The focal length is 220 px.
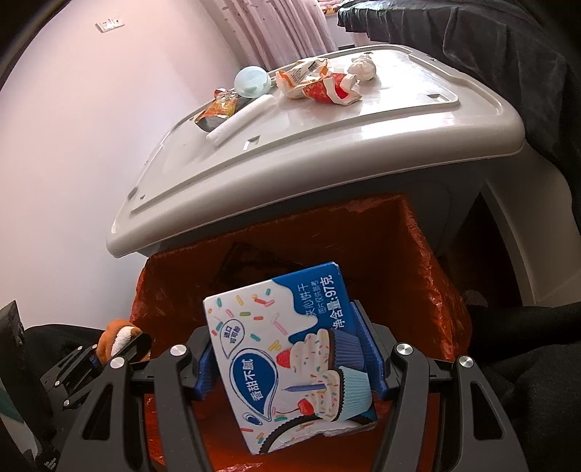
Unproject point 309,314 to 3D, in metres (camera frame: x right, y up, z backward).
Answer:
(0.006, -0.024, -0.083)

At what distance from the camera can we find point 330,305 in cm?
8.4

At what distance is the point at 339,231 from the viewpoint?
22.9cm

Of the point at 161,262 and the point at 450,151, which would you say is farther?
the point at 161,262

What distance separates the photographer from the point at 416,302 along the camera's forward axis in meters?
0.159

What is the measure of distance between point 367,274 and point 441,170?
0.163 metres

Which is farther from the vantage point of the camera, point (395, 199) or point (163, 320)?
point (163, 320)

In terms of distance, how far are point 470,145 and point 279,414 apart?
0.747 ft

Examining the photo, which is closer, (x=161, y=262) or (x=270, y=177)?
(x=270, y=177)

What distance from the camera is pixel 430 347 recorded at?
133mm

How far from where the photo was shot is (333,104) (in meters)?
0.229

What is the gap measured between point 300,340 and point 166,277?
0.313 metres

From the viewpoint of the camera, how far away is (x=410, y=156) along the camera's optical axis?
0.151m

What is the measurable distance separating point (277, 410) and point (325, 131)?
22.8 centimetres

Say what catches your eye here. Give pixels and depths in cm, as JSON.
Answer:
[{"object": "crumpled foil snack bag", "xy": [218, 108], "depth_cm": 29.8}, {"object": "white tube", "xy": [239, 120], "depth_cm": 27.9}, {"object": "grey lid", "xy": [326, 138], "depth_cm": 19.1}, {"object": "blue-and-white biscuit box", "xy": [287, 348], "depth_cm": 7.8}]

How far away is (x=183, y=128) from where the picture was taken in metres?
0.444

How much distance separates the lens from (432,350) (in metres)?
0.129

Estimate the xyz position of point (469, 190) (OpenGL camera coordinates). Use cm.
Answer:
(22.9, 8.0, -21.4)
